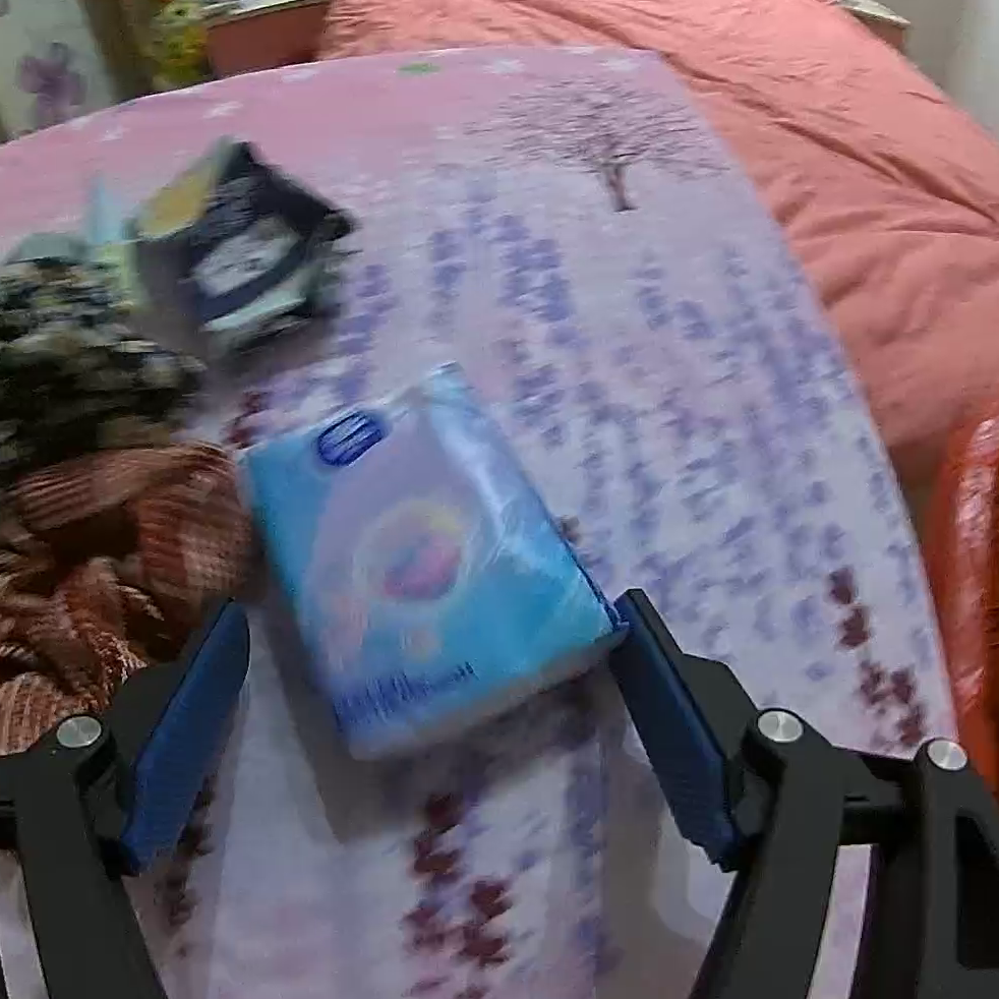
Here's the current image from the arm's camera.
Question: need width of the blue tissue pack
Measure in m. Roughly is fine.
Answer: 0.05

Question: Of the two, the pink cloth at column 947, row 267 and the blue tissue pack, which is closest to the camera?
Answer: blue tissue pack

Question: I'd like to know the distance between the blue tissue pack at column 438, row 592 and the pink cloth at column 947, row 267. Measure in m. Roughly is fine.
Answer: 0.79

